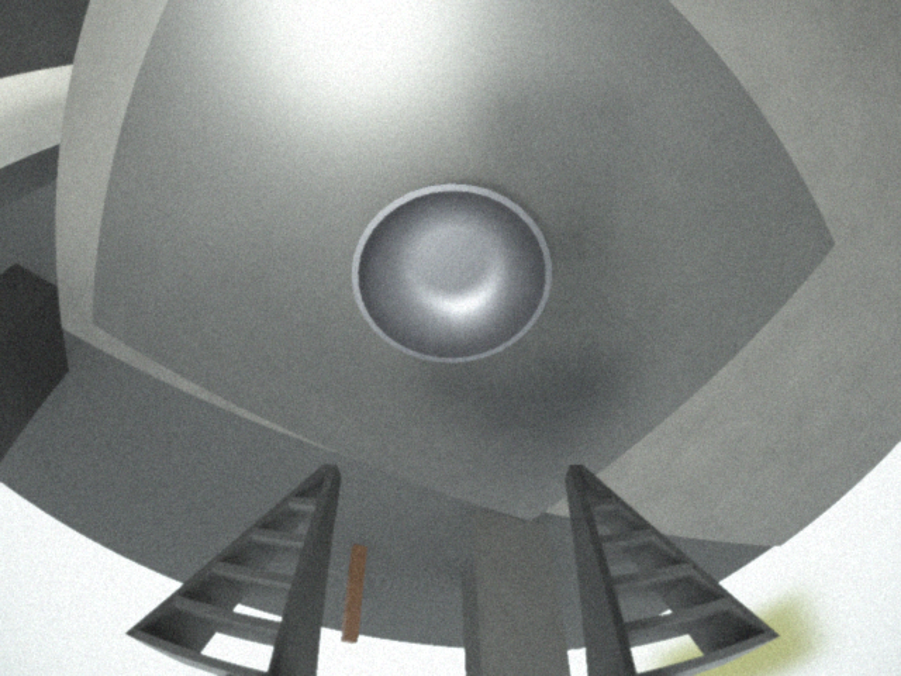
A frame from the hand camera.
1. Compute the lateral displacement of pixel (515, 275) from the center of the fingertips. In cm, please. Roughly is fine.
I'd say 3 cm to the right.
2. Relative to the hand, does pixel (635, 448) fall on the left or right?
I'm going with right.
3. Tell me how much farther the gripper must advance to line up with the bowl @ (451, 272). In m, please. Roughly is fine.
Still 0.14 m.
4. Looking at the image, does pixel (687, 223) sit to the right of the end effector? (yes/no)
yes
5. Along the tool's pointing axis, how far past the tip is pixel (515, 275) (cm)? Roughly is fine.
Approximately 13 cm.
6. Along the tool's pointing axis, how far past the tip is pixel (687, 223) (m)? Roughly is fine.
About 0.15 m along the axis.
